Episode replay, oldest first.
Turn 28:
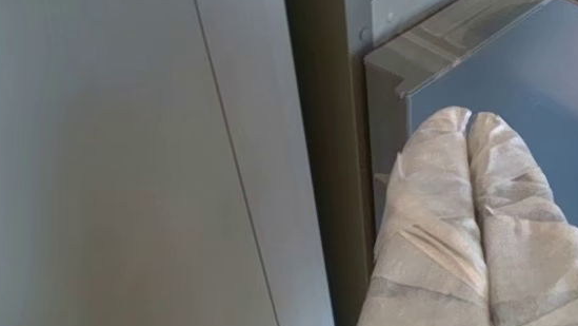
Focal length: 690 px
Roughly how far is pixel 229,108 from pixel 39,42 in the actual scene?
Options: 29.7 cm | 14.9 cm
14.9 cm

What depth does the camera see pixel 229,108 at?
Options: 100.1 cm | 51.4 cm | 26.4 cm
51.4 cm

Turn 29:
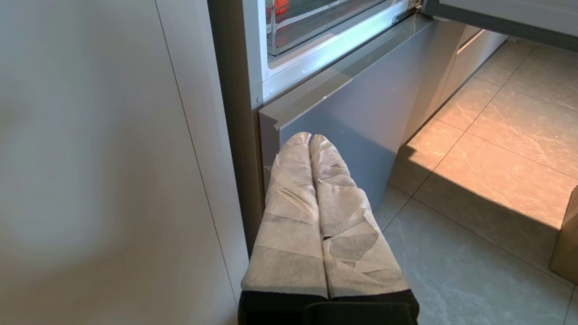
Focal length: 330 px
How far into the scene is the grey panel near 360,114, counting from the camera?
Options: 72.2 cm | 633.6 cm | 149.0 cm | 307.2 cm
72.2 cm

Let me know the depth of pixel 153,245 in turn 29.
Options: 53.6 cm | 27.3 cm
53.6 cm

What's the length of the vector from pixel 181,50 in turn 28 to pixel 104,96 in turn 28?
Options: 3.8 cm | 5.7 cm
5.7 cm

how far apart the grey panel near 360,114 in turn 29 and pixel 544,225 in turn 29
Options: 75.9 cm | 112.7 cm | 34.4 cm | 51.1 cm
112.7 cm

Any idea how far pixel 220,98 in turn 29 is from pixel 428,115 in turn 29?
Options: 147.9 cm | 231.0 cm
147.9 cm

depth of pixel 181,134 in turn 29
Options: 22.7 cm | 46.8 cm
46.8 cm

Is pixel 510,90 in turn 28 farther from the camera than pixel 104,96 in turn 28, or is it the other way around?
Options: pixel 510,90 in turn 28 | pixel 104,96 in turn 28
pixel 510,90 in turn 28

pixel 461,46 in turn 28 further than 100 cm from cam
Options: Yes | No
No

